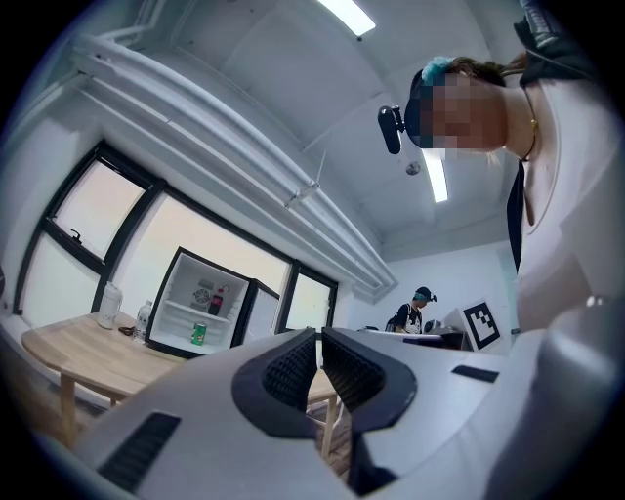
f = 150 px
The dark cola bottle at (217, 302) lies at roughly 75cm from the camera.
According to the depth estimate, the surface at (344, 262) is 216cm from the camera.
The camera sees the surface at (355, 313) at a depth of 227cm.
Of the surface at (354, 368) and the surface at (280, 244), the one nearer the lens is the surface at (354, 368).
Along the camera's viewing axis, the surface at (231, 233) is 143cm out.
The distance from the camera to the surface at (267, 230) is 139cm.
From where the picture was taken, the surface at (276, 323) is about 149cm away.
